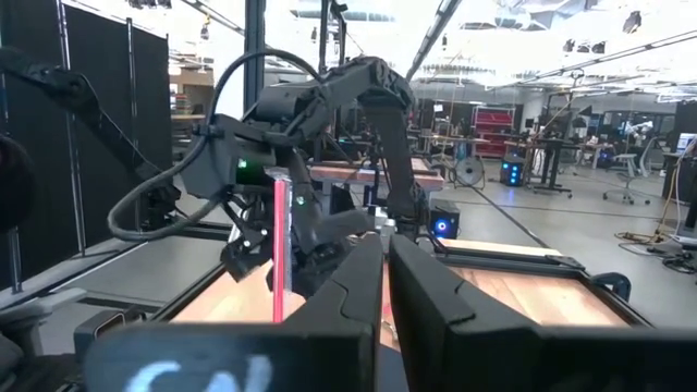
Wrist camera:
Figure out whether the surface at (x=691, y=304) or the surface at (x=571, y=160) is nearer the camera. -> surface at (x=691, y=304)
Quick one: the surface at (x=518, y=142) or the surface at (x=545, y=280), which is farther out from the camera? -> surface at (x=518, y=142)
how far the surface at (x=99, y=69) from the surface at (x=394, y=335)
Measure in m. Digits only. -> 2.91
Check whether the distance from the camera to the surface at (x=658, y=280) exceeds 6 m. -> No
